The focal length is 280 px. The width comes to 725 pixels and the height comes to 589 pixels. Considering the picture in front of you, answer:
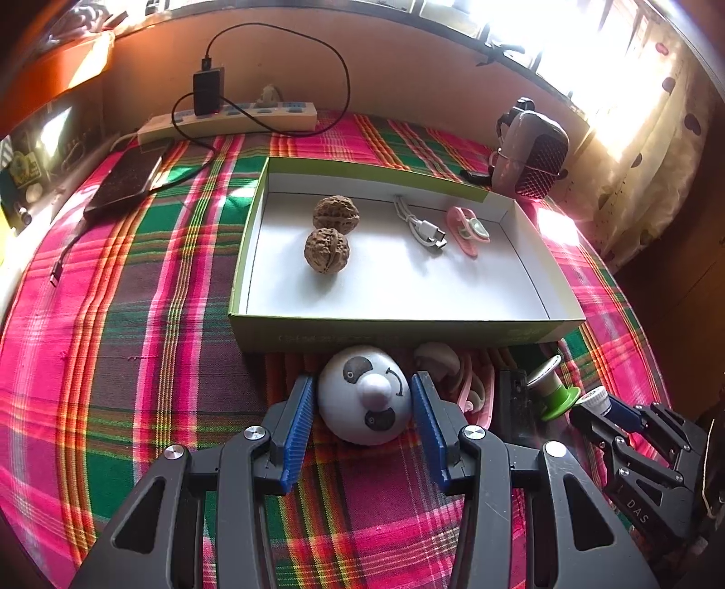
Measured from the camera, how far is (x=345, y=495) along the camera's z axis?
0.108m

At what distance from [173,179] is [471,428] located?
30.7 cm

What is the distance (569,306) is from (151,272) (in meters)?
0.316

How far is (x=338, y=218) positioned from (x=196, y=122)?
275 millimetres

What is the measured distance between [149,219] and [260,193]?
0.346ft

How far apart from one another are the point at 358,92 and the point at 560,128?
1.083ft

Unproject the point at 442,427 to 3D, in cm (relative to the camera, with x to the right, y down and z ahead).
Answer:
(2.5, 3.8, 8.0)

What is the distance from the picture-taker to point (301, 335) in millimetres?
125

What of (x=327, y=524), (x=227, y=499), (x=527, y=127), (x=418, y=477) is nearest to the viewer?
(x=227, y=499)

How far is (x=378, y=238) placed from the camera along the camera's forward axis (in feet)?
0.678

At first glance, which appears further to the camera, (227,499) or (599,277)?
(599,277)

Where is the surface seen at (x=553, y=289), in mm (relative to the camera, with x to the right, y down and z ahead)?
(166, -16, 203)

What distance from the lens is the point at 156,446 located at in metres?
0.097

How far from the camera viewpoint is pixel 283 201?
0.208m

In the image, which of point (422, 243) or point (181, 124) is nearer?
point (422, 243)

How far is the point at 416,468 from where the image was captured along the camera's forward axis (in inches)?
4.80

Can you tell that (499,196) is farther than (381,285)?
Yes

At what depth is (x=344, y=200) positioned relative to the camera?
177mm

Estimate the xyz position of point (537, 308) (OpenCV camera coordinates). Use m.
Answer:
(0.152, 0.000, 0.209)

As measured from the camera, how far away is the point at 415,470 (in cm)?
12.1

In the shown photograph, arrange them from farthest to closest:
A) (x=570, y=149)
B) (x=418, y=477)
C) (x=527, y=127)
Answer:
(x=570, y=149) > (x=527, y=127) > (x=418, y=477)

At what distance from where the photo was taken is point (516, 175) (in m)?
0.283

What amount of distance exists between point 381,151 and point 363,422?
32.7 centimetres
